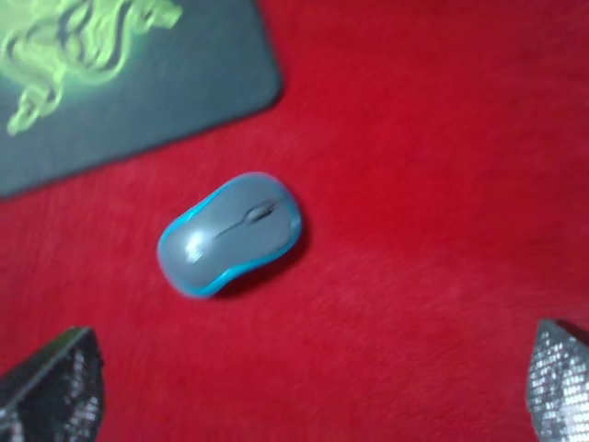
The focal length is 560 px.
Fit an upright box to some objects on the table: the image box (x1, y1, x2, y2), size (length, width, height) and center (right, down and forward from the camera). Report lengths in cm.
1. gray blue computer mouse: [157, 172, 302, 297]; [9.2, 5.7, 3.9]; [-4.1, 1.0, 36.9] cm

